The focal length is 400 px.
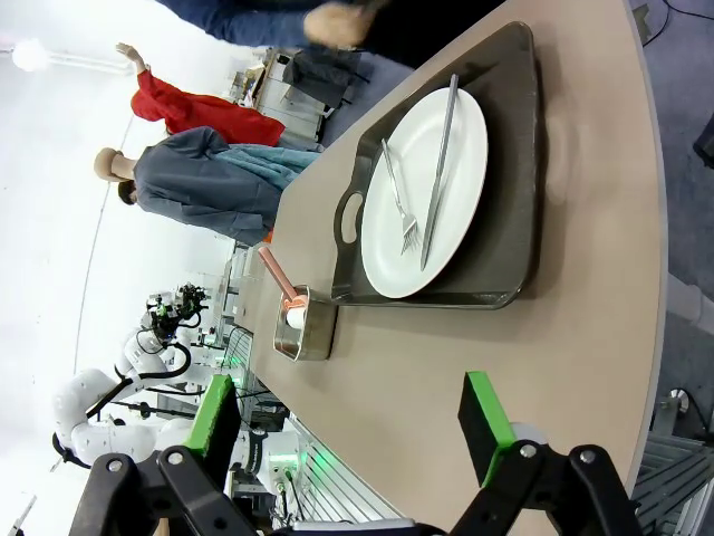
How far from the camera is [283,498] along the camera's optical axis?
1007mm

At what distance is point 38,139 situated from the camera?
362.1cm

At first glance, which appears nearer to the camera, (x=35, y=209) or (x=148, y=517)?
(x=148, y=517)

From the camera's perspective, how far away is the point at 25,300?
3586mm

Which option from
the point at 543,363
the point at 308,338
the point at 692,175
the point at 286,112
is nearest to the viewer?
the point at 543,363

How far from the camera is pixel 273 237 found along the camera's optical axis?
127.0cm

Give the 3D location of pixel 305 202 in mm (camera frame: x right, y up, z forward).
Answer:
(-135, 184, 1012)

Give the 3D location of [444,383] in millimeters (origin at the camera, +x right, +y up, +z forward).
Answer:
(84, -106, 380)

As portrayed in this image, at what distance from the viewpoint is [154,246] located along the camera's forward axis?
428.0 centimetres

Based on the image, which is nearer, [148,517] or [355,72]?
[148,517]

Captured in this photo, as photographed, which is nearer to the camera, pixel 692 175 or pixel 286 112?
pixel 692 175

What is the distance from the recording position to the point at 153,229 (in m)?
4.27

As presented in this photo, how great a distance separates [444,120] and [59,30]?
17.976 feet

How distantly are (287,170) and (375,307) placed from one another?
1.57 m

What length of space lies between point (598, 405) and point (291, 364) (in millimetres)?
681

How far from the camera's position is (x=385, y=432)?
17.89 inches

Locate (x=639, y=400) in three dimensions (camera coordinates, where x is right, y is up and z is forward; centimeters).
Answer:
(17.4, -7.7, 19.9)

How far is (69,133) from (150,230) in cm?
167.8

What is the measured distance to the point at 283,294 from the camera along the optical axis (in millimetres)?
790

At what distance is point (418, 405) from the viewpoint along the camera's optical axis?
410 millimetres

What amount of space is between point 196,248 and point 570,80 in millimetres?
4686

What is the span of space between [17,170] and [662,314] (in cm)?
557.6

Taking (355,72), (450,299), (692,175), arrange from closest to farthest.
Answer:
(450,299) → (692,175) → (355,72)
